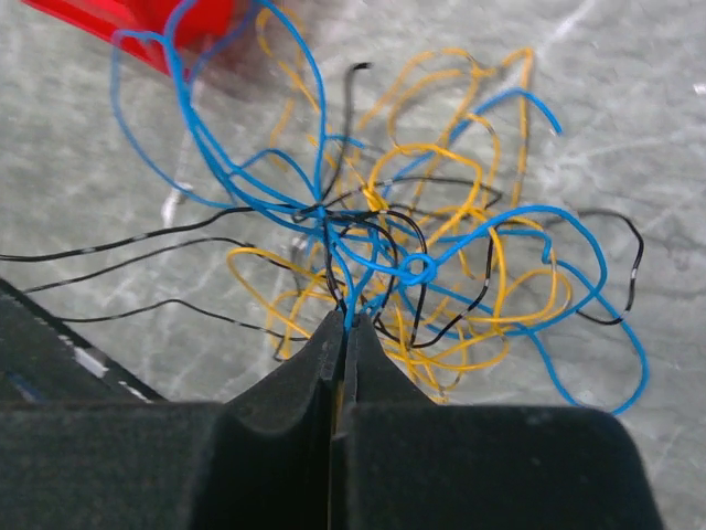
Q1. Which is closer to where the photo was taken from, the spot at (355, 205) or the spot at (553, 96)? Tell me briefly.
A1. Should be the spot at (553, 96).

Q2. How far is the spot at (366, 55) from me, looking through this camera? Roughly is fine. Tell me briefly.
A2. Looks like 207 mm.

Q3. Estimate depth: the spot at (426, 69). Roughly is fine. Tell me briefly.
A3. The spot at (426, 69) sits about 197 mm away.

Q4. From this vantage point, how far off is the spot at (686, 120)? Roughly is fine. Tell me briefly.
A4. 160 mm, roughly.

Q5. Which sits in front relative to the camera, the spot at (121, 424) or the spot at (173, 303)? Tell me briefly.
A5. The spot at (121, 424), it seems.

